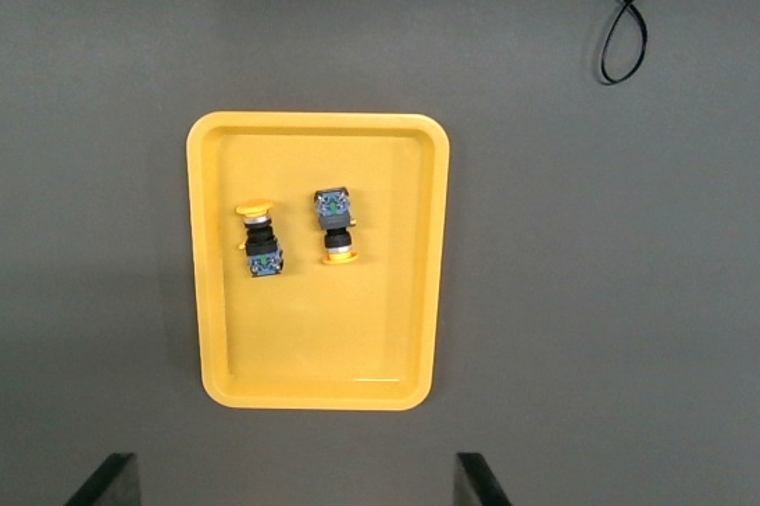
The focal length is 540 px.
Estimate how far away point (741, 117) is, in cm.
55.0
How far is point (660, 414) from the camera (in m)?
0.655
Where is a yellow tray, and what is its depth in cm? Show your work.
Location: (320, 364)
Endpoints: (314, 410), (318, 113)
Span in the image = sqrt((318 - 314)^2 + (410 - 113)^2) = 297 px
Physical span: about 33.5 cm
Depth = focal length * physical span / span in the image = 540 * 33.5 / 297 = 60.9 cm
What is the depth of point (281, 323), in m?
0.630
